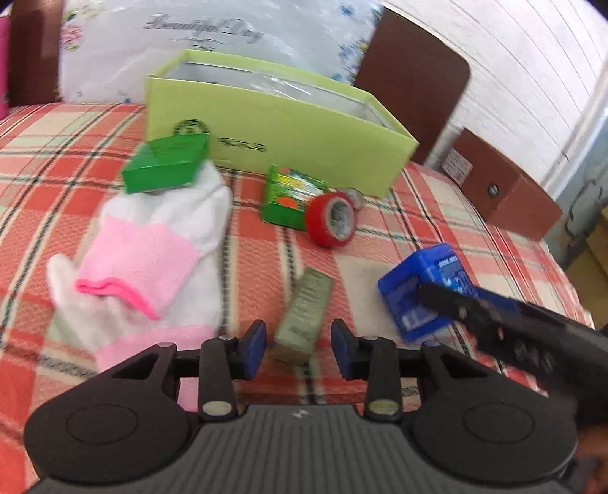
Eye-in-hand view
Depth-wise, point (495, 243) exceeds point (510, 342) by 278 millimetres.
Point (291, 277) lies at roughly 206 millimetres from the camera.
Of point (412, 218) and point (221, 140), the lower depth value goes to point (221, 140).
